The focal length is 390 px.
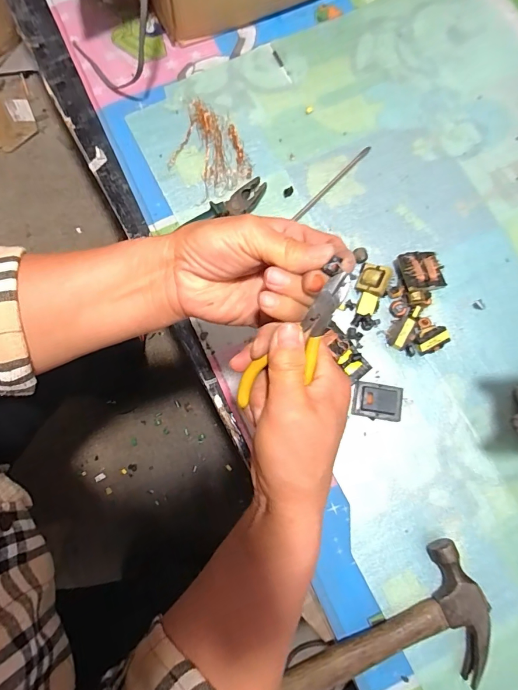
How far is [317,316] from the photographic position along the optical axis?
0.799 ft

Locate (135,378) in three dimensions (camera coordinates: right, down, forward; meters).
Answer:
(-0.241, 0.066, 0.770)

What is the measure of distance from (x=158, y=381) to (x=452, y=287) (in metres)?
0.539

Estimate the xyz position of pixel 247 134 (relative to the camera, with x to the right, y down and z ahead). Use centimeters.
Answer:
(-1.7, -30.2, 56.4)

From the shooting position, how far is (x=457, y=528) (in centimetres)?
45.1

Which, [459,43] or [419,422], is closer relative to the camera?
[419,422]

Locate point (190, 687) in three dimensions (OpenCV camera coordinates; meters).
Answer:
(-0.039, 0.194, 0.223)

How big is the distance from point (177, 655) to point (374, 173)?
1.885 ft

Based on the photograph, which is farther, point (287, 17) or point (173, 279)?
point (287, 17)

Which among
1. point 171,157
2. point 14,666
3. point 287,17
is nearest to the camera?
point 14,666

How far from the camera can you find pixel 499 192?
54.9 cm

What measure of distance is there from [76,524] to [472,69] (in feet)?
3.255

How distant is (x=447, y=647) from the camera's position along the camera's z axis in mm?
421

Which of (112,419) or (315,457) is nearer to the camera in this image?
(315,457)

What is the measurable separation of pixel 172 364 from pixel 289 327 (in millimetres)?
576

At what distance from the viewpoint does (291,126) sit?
0.571 metres

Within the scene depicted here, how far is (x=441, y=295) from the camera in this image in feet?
1.692

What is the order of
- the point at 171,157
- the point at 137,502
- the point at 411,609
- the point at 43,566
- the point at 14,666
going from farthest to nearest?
1. the point at 137,502
2. the point at 171,157
3. the point at 411,609
4. the point at 43,566
5. the point at 14,666

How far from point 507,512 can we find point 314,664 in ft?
0.886

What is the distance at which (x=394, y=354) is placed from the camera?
50.0cm

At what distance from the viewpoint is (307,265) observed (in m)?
0.239

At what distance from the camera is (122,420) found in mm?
761

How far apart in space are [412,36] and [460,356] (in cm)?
50.7
